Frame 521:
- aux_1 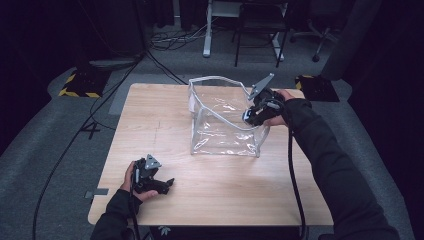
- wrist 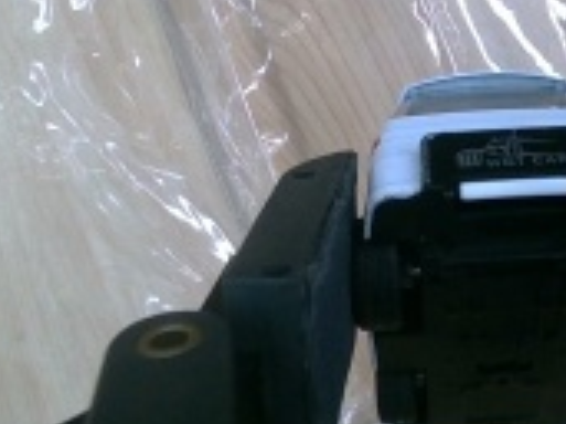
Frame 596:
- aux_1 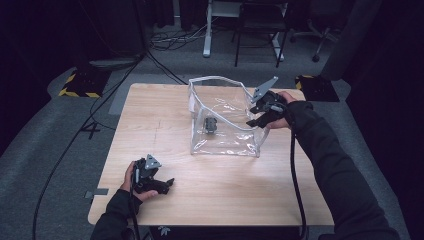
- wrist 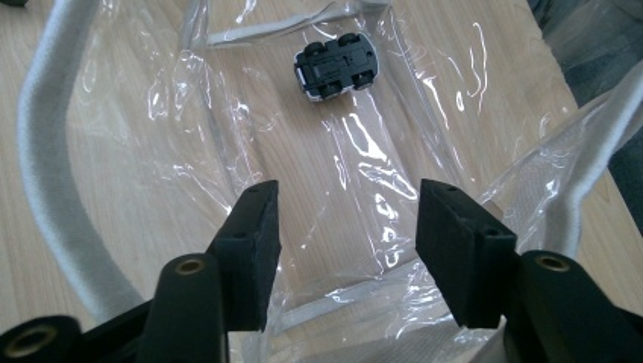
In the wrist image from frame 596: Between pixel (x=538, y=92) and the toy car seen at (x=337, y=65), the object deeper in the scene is pixel (x=538, y=92).
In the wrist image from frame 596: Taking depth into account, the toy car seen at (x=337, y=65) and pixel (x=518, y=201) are 208 mm apart.
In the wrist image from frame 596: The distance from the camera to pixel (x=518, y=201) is 303 mm.
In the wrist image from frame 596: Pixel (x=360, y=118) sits 292 mm from the camera.
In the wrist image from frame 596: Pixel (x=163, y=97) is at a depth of 266 mm.
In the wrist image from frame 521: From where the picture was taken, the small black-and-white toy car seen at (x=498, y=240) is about 90 mm away.
